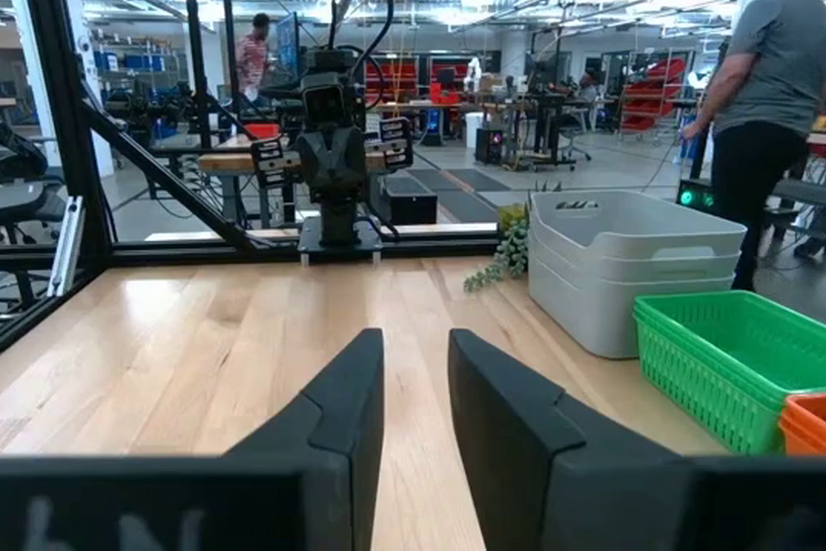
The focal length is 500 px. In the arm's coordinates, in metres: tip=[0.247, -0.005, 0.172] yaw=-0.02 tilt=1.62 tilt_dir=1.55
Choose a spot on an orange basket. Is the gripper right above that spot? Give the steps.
Orange basket: pixel (814, 441)
Where the gripper would land: below the image
Error right in the image ≈ 0.233 m
Error up in the image ≈ 0.140 m
Image right, in the arm's axes = (cos(yaw), sin(yaw)) = (cos(-0.02), sin(-0.02)) = (1.000, -0.020)
Image up, in the arm's axes = (-sin(yaw), cos(yaw)) = (0.020, 1.000)
Move = error right * image right + error up * image up = 0.233 * (1.000, -0.020) + 0.140 * (0.020, 1.000) = (0.236, 0.135) m
Goal = tip + move = (0.247, -0.005) + (0.236, 0.135) = (0.483, 0.130) m
Distance to move = sqrt(0.236^2 + 0.135^2) = 0.272 m
Lined up (within 0.02 m)? 0.272 >= 0.02, so no
